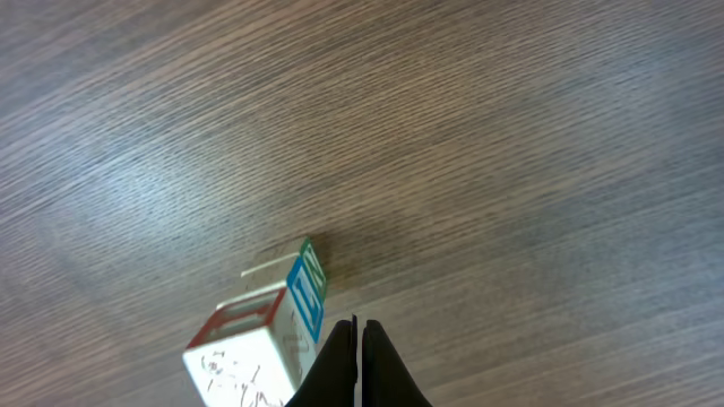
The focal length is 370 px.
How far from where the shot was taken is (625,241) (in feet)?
0.641

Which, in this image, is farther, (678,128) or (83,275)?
(83,275)

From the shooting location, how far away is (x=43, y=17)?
18.0 centimetres

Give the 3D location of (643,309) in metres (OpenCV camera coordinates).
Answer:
(0.159, 0.059, 0.203)

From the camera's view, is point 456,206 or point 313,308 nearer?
point 313,308

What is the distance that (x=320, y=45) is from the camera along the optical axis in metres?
0.180

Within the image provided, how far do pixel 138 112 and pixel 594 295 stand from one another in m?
0.263

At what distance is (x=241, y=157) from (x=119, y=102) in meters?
0.068

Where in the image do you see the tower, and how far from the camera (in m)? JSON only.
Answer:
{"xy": [266, 338], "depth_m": 0.110}

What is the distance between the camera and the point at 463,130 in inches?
7.34

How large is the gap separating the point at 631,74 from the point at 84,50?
10.76 inches

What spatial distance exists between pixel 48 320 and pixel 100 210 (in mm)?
76

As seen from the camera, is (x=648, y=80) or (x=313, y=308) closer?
(x=313, y=308)

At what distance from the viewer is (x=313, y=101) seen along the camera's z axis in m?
0.185

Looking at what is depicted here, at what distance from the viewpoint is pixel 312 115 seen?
0.611ft

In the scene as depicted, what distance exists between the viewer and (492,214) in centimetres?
19.4

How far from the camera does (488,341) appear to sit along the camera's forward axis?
20.8cm

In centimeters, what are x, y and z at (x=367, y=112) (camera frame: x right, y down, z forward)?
(0.4, -4.6, 18.6)
